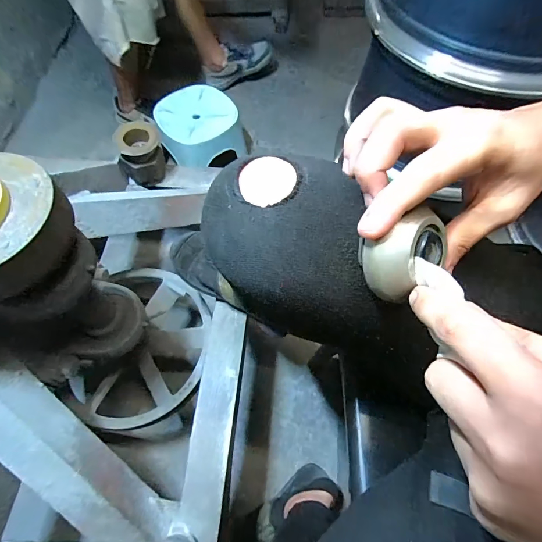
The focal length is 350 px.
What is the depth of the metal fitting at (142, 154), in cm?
72.6
